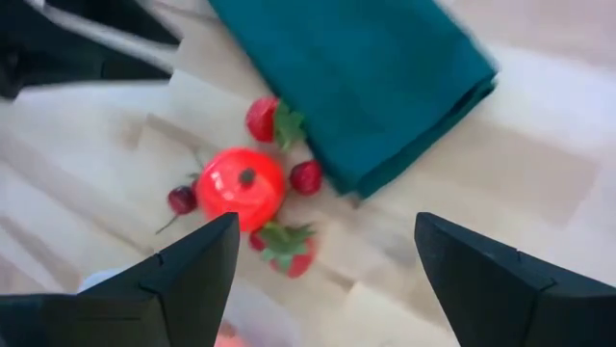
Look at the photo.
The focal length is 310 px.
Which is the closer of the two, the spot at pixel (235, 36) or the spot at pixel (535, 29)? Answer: That would be the spot at pixel (535, 29).
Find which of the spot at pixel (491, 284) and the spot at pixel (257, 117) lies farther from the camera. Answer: Farther: the spot at pixel (257, 117)
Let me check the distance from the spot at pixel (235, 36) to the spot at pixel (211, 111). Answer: Estimated: 6.2 cm.
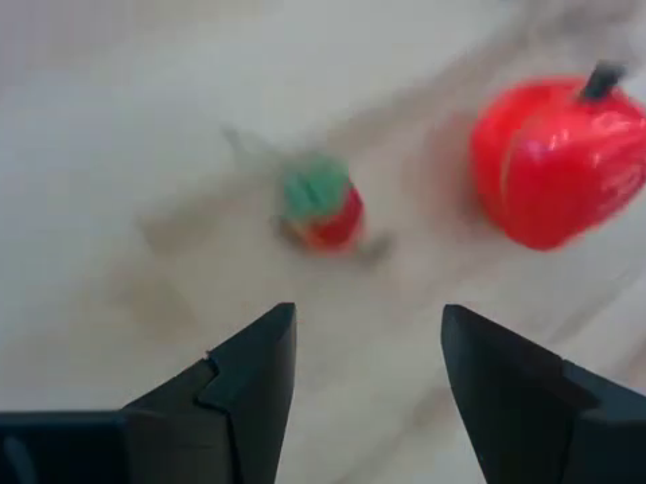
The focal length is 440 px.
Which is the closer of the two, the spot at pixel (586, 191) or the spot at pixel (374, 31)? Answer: That would be the spot at pixel (586, 191).
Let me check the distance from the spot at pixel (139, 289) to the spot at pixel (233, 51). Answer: Estimated: 8.6 cm.
